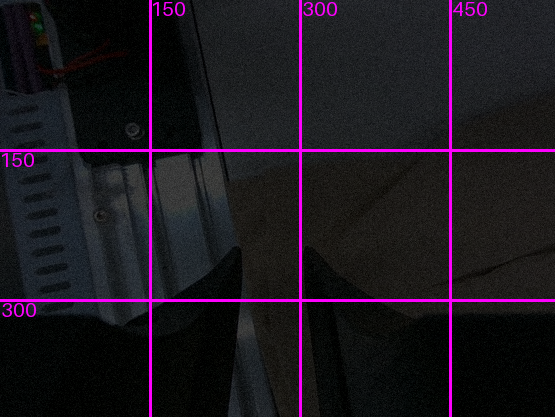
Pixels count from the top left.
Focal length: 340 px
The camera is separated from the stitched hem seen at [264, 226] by 19.8 cm.
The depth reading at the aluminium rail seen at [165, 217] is 20.5 cm.
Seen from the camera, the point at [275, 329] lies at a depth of 20.3 cm.
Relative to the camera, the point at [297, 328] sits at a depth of 20.5 cm.
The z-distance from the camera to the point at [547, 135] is 20.9 cm.
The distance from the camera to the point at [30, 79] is 20.7 cm.
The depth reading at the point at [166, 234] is 20.4 cm.
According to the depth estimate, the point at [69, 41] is 20.0 cm from the camera.
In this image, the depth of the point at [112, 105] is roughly 20.0 cm.
